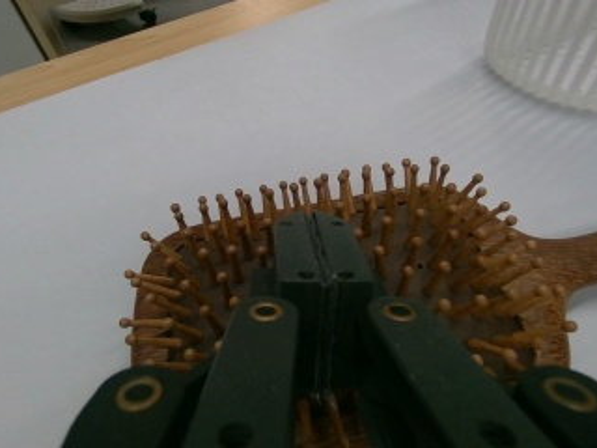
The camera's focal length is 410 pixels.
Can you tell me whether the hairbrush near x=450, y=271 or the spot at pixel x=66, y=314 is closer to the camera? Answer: hairbrush near x=450, y=271
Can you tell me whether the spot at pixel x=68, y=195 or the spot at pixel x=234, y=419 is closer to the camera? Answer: spot at pixel x=234, y=419
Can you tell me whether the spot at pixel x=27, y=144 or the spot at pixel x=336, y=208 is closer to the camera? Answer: spot at pixel x=336, y=208
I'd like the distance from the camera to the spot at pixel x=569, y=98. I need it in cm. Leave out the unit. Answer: 20.0
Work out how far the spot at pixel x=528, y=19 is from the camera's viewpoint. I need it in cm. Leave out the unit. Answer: 19.3
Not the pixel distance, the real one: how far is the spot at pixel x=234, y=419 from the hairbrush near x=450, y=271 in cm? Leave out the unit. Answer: 9.3
